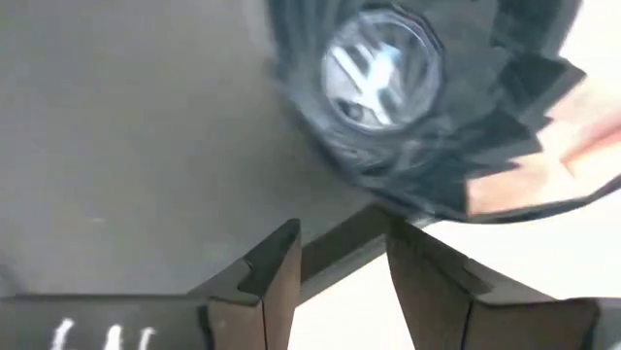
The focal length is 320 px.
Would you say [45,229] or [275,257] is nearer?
[275,257]

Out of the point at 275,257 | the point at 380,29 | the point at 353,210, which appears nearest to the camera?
the point at 275,257

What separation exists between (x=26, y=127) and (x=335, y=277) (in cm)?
19.0

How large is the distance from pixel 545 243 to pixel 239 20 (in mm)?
209

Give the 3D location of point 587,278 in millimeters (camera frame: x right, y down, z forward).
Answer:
(160, 59, 179)

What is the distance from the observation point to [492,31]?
0.15 m

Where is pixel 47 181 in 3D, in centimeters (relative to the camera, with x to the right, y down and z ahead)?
(-15.0, 0.3, 17.5)

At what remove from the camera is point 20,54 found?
0.541 feet

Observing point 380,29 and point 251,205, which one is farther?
point 251,205

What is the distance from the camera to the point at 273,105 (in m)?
0.17

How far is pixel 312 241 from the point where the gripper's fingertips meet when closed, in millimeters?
70

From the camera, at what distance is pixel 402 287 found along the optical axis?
0.09 m

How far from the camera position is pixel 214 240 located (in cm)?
17.9

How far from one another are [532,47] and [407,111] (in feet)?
0.23

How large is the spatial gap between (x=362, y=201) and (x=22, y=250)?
199 mm

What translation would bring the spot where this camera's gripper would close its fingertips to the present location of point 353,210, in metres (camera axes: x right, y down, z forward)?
(0.013, 0.001, 0.065)

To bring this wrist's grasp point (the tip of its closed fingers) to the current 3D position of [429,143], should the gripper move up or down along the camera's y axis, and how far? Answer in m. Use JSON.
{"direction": "up", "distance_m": 0.035}

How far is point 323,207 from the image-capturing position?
0.17 meters

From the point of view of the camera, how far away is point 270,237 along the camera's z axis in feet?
0.28

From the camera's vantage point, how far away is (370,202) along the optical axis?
0.567 ft

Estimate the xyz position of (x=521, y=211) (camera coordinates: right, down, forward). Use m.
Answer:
(0.117, 0.020, 0.173)

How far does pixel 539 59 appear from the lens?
0.16 meters

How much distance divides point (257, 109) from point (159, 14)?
70 millimetres

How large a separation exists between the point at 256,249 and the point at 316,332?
0.13 metres

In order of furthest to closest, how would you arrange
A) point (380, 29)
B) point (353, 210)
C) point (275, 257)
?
point (353, 210) > point (380, 29) > point (275, 257)

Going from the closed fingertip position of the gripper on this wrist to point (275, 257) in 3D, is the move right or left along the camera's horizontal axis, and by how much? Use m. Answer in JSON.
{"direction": "left", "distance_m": 0.019}
